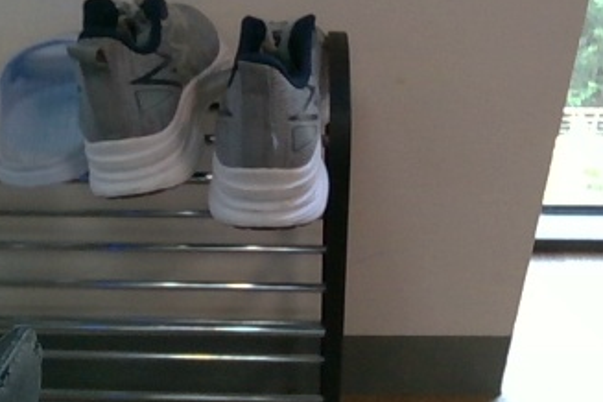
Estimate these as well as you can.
How far should you strafe to line up with the sneaker at <268, 161>? A rough figure will do.
About 2cm left.
If the hand keeps moving straight where it points, how far until the fingertips are level with the sneaker at <268, 161>? A rough figure will do.
35cm from the fingertips.
